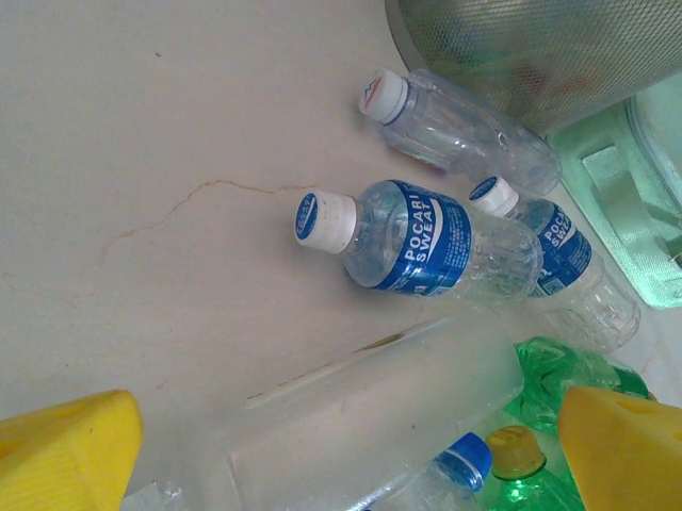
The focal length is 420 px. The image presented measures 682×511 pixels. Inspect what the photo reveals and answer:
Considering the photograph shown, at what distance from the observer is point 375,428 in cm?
17.3

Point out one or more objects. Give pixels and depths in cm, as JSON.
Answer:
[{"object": "Pocari Sweat bottle", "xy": [426, 240], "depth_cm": 21.4}]

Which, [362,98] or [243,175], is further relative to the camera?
[362,98]

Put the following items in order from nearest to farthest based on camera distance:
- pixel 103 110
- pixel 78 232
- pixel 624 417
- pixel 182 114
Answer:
pixel 624 417
pixel 78 232
pixel 103 110
pixel 182 114

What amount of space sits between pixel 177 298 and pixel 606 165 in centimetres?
40.9

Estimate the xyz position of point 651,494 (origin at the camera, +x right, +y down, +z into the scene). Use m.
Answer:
(0.049, 0.038, 0.066)

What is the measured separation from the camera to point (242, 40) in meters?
0.263

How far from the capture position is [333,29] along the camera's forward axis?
1.028ft

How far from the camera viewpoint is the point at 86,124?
0.198 meters

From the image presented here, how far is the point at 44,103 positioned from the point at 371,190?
0.531 ft

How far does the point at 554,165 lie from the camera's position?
34.1cm

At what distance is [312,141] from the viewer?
0.272 metres

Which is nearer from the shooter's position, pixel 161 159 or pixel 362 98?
pixel 161 159

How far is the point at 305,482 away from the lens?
15.1cm

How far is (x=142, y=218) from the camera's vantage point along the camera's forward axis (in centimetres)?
20.0

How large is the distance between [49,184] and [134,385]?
0.315 feet

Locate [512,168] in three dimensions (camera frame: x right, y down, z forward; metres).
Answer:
(0.130, -0.066, 0.319)

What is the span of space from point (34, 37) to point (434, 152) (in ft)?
0.775
